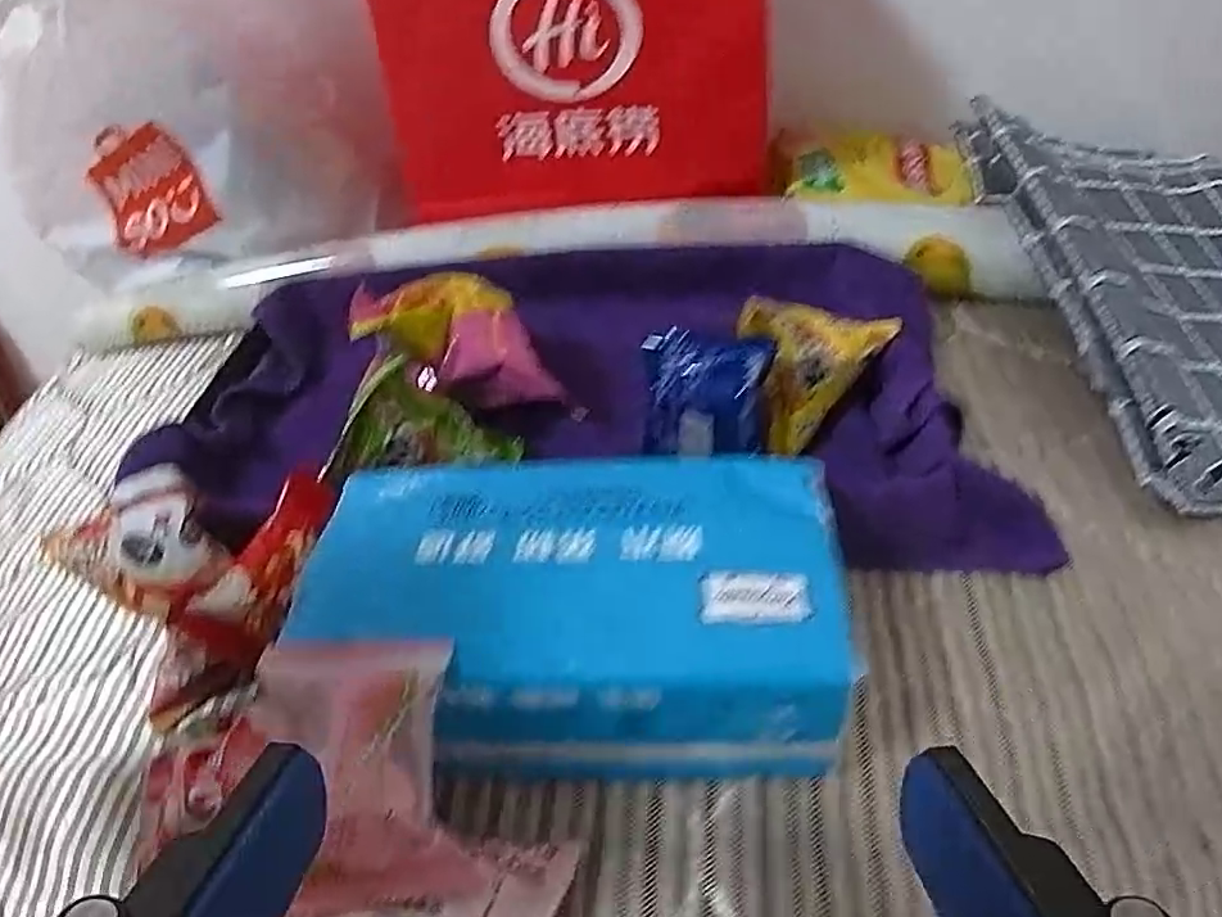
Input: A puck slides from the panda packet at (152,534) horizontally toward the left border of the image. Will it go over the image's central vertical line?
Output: no
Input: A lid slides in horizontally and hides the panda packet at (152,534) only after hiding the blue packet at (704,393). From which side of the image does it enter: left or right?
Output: right
